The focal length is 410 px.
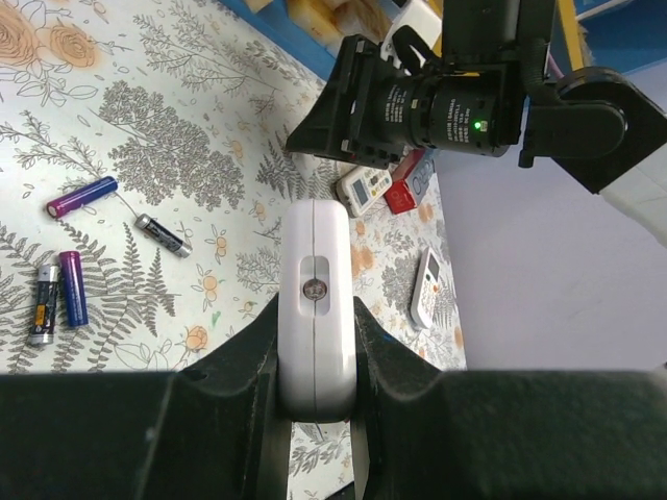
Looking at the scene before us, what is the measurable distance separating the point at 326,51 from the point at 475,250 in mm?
493

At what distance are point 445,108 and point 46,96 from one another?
0.26 meters

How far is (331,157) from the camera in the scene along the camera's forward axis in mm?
368

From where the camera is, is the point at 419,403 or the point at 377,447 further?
the point at 377,447

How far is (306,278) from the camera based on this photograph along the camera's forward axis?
0.09m

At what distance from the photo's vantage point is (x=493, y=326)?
784mm

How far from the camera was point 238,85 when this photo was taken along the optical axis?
0.39m

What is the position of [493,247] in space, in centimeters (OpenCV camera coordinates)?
(33.0, -1.3, 80.0)

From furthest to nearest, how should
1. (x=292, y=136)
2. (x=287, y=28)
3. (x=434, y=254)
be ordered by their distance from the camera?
(x=434, y=254) > (x=287, y=28) > (x=292, y=136)

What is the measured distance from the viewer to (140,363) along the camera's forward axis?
260 millimetres

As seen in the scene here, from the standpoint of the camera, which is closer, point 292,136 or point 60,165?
point 60,165

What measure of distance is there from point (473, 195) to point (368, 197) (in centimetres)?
41.0

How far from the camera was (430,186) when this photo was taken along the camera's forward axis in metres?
0.79

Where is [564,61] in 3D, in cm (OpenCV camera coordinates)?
(33.7, -27.0, 56.9)

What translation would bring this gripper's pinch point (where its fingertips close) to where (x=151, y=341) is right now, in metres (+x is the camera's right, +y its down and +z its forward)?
(-0.113, 0.040, 0.119)

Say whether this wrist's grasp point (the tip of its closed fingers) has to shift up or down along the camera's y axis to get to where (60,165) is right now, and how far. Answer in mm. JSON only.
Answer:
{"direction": "up", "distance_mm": 71}

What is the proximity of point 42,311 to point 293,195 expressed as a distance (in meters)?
0.26

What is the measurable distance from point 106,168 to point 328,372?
0.807 ft

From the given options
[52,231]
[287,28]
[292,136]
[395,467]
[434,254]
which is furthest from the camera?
[434,254]

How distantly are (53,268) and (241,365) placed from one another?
19.3cm

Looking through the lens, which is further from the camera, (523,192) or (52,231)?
(523,192)

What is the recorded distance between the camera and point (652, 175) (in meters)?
0.26

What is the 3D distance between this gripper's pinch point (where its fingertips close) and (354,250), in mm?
358

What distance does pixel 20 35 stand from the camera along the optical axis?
0.783 feet

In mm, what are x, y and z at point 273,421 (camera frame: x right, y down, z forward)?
(-11, 37, 89)

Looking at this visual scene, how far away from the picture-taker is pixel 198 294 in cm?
30.6

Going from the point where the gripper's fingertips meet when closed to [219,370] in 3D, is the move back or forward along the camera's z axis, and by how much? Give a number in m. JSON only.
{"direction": "back", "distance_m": 0.071}
